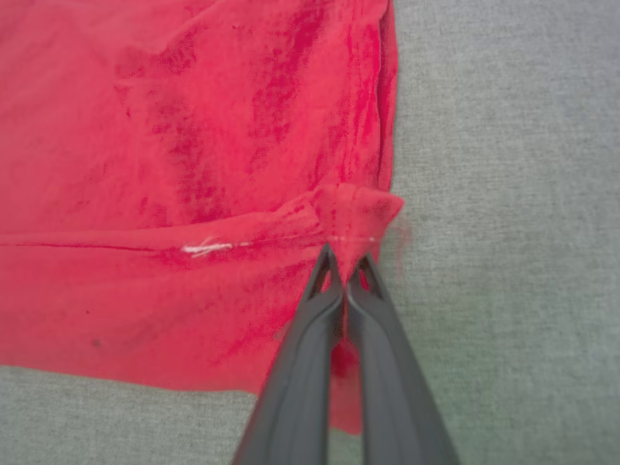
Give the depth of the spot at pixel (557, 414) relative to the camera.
103 mm.
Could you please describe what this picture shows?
A dark two-fingered gripper is pinching a piece of red fabric that lies partly folded on a grey, woven-looking surface.
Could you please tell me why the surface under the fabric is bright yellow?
The surface is actually grey, not bright yellow.
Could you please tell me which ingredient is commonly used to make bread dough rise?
Yeast.
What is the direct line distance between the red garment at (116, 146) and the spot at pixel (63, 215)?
41 mm.
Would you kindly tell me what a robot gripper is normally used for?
It is normally used for grasping, holding and moving objects.
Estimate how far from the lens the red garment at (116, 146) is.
170 mm.
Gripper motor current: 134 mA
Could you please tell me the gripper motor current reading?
The gripper motor current is 134 mA.
